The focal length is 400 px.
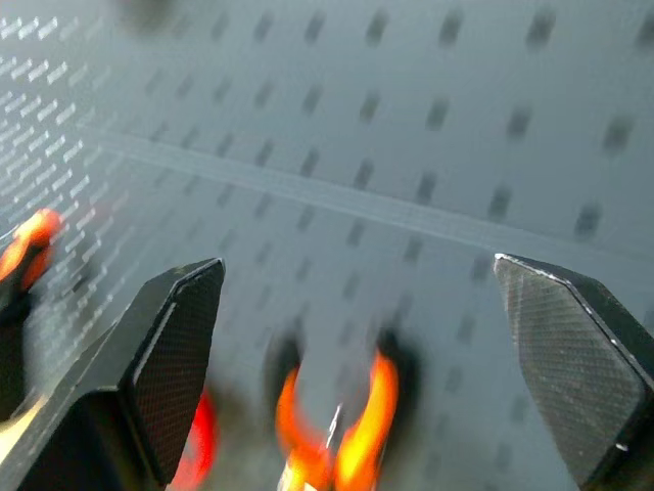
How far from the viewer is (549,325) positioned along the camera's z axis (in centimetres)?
7.9

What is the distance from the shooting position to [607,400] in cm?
6.4

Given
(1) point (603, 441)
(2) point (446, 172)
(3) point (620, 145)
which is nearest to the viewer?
(1) point (603, 441)

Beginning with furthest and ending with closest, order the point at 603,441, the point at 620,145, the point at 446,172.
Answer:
1. the point at 446,172
2. the point at 620,145
3. the point at 603,441

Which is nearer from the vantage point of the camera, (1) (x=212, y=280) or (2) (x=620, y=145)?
(1) (x=212, y=280)

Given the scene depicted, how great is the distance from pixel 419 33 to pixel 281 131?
0.070 m

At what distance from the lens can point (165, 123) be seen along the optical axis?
0.705 feet

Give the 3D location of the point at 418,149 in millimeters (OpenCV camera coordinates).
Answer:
(37, -36, 154)

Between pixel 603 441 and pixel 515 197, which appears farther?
pixel 515 197

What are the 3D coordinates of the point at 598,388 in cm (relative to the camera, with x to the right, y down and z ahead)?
(4.6, 2.4, 6.6)

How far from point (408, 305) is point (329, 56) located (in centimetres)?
10.7

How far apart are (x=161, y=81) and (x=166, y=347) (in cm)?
18.1

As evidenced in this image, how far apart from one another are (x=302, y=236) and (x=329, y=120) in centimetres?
5.5

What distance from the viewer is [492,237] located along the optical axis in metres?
0.149

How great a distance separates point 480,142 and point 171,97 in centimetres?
15.4

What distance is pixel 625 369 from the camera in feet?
0.198

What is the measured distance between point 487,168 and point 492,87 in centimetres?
2.7

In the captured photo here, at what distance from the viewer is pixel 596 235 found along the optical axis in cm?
13.4

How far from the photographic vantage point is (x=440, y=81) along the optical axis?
14.3 cm

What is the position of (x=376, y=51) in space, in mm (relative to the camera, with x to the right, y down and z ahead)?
(21, -72, 150)

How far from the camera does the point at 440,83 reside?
0.470ft

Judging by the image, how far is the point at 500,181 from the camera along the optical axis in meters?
0.143

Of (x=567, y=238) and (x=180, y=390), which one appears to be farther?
(x=567, y=238)
